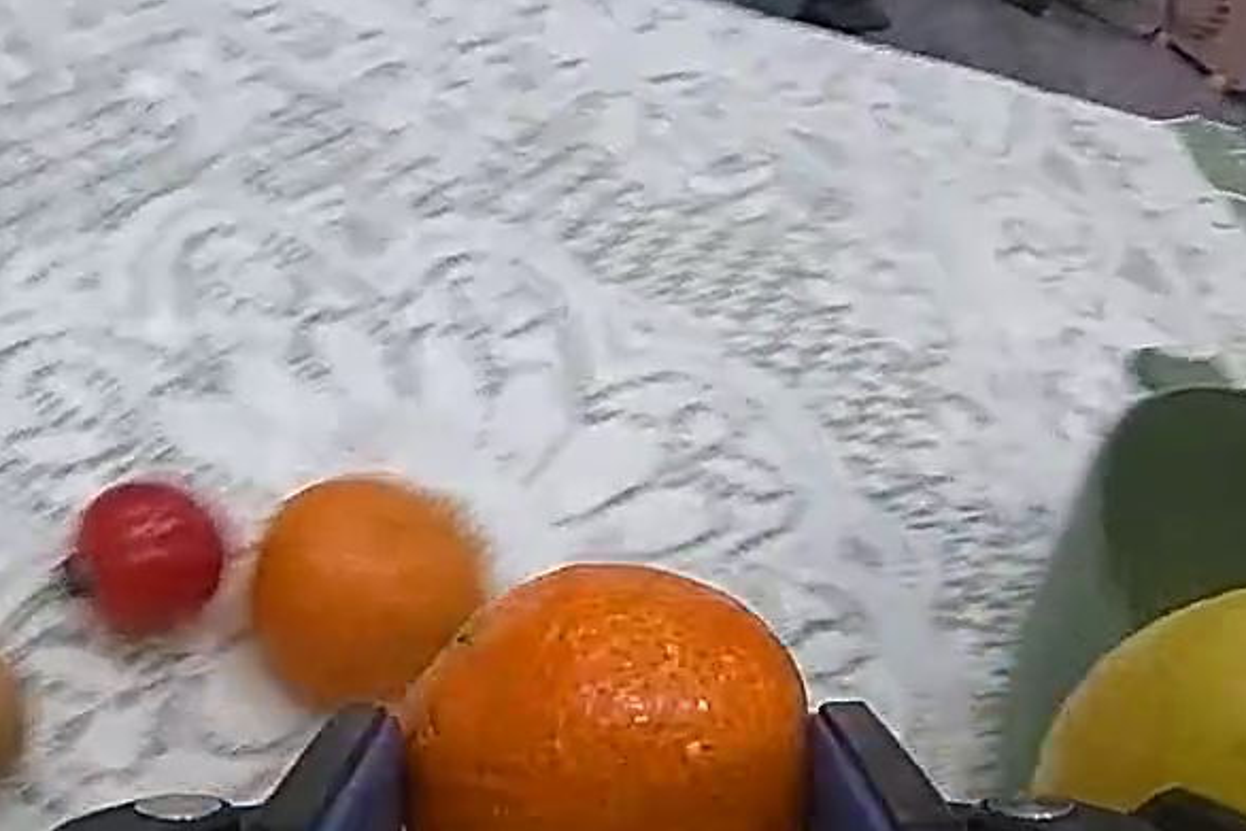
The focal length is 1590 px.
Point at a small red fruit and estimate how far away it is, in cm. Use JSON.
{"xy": [143, 553], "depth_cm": 29.1}
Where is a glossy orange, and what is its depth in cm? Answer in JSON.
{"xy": [604, 744], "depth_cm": 14.2}
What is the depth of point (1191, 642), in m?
0.184
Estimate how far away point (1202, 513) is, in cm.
39.6
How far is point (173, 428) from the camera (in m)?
0.349
